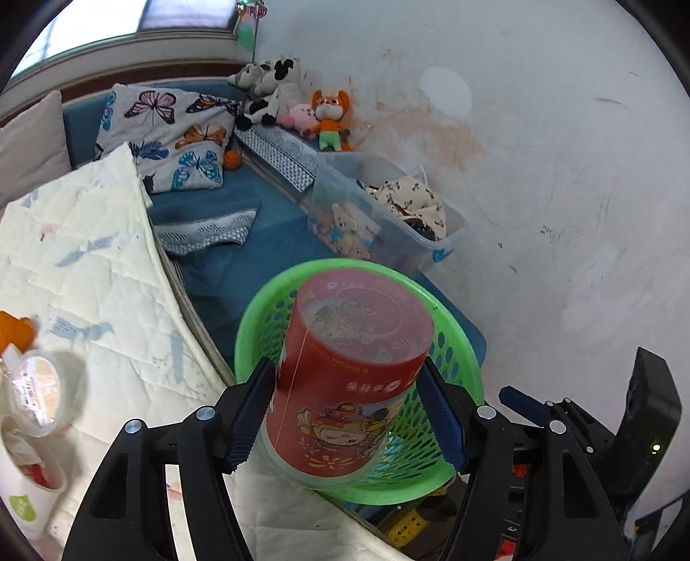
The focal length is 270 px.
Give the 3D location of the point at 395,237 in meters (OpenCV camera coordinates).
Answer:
(0.124, -0.135, 0.631)

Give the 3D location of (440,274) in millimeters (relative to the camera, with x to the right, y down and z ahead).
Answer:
(341, -67, 895)

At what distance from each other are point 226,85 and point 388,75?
72.3 centimetres

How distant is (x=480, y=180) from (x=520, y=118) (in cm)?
24.8

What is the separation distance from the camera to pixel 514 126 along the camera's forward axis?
531 millimetres

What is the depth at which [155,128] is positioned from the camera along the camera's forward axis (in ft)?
2.13

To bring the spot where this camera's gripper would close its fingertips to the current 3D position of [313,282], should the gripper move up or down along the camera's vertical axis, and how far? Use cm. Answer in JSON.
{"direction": "up", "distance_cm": 3.9}

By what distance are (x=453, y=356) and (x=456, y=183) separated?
0.64m

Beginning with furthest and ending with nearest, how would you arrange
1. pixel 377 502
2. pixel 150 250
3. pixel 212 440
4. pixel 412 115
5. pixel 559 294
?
1. pixel 412 115
2. pixel 559 294
3. pixel 150 250
4. pixel 377 502
5. pixel 212 440

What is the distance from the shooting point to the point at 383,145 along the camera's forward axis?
842 millimetres

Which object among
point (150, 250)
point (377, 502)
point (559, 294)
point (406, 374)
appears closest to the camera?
point (406, 374)

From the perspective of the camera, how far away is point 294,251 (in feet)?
2.51

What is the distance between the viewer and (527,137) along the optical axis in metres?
0.52

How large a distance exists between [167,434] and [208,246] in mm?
686

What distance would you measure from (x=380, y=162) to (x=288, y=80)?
21.94 inches

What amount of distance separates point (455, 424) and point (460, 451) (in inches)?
0.40

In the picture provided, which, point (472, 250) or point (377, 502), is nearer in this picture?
point (377, 502)

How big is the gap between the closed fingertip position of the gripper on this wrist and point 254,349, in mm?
113

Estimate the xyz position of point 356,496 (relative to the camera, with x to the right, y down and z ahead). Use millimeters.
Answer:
(9, 151, 155)

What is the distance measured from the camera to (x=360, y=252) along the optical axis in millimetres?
725

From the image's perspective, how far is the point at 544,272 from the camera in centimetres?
64.0

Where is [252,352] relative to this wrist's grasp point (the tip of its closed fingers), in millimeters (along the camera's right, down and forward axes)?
(-75, 14, 77)

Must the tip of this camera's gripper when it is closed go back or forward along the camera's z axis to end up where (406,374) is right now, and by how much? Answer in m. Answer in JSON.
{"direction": "back", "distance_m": 0.042}

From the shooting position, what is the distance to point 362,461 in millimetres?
126

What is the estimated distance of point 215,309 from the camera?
1.801 ft

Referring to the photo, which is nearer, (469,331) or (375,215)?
(375,215)

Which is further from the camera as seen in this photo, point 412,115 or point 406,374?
point 412,115
